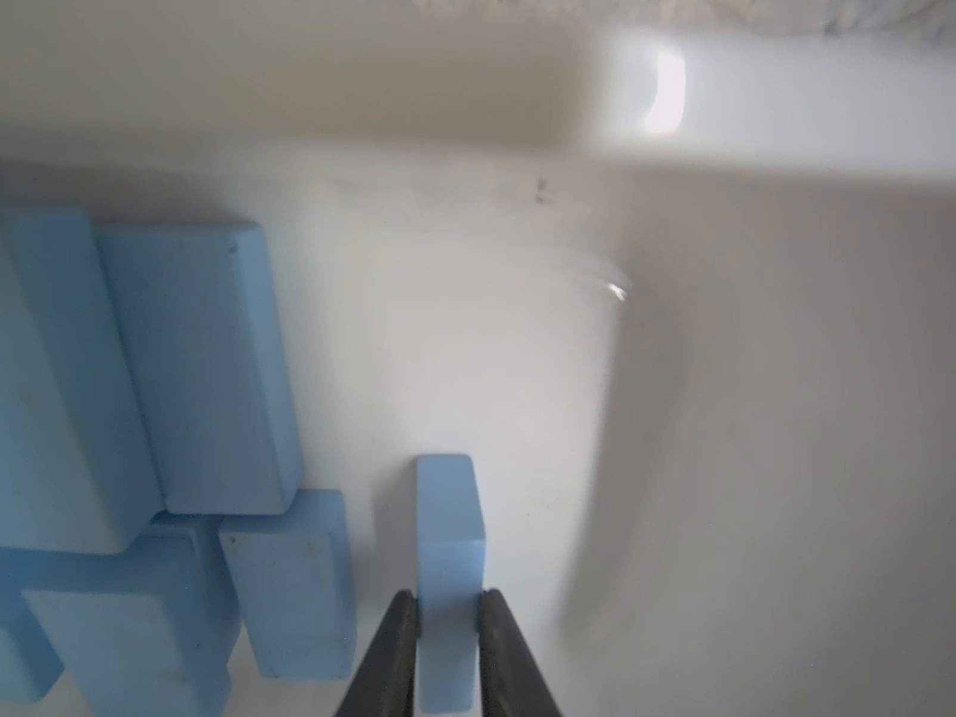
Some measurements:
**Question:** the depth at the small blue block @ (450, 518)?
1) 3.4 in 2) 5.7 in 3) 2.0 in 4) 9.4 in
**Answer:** 1)

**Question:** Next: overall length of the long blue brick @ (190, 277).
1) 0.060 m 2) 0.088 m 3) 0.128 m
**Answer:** 1)

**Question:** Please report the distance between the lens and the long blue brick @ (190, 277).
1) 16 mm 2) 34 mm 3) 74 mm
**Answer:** 3)

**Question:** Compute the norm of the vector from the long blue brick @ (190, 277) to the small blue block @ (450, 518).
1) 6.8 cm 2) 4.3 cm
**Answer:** 1)

